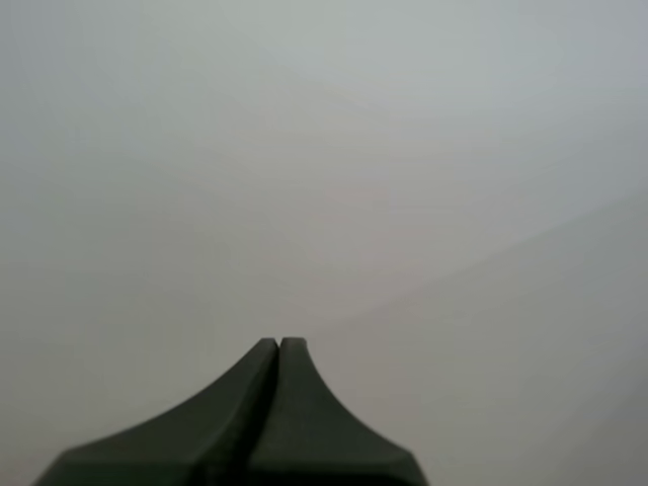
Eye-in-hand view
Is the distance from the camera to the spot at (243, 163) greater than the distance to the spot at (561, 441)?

no

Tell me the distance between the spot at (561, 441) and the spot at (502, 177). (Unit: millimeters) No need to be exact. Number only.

257

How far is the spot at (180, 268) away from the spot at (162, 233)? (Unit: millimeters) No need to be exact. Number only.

31

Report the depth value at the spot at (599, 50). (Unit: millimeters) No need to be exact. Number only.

303

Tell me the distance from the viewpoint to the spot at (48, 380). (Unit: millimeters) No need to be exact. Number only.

324

